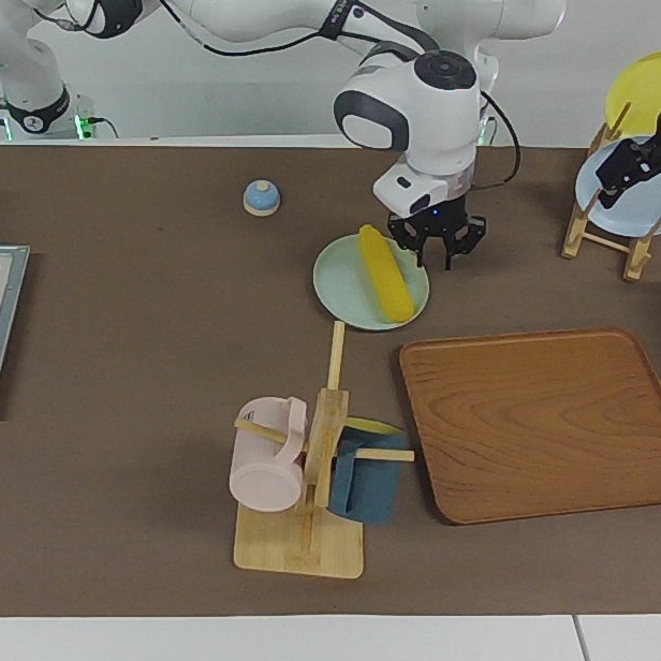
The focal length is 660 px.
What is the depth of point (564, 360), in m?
0.99
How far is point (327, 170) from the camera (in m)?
1.21
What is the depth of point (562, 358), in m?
0.99
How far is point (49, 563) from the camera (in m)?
0.82
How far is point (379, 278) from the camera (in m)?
1.03
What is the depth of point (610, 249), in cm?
111.0
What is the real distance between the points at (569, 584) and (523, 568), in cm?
5.5
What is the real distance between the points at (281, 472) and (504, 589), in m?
0.35
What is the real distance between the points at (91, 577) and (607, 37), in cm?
186.6
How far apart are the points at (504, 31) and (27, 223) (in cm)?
88.6
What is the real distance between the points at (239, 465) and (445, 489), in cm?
33.1
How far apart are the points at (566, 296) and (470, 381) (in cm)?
23.8
